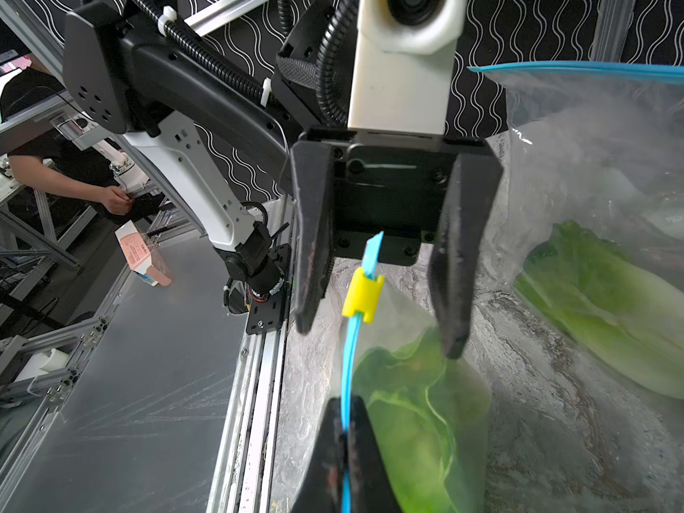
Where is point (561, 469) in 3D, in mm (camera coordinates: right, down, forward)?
(217, 195, 280)

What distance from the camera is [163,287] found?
72.6 centimetres

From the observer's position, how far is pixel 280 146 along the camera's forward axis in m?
0.27

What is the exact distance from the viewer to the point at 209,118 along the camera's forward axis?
27.9 centimetres

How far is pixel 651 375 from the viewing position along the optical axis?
270 millimetres

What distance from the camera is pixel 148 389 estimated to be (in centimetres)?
54.3

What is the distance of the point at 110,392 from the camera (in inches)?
22.52

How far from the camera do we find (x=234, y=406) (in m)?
0.45

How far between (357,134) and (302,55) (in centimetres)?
11.3

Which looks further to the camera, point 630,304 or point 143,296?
point 143,296

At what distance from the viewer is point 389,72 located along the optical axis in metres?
0.14

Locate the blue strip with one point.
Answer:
(346, 373)

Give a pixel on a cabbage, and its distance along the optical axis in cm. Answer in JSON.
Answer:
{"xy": [615, 311], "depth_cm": 26.9}

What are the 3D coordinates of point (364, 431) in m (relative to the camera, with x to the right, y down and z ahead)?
(0.006, 0.043, 0.077)

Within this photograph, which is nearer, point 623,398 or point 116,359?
point 623,398

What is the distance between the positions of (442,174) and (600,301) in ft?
0.86

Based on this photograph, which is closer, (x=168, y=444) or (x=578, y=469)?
(x=578, y=469)

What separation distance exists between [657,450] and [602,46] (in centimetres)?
69.1

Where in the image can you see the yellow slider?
[363, 295]

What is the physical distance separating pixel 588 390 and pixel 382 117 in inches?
14.10
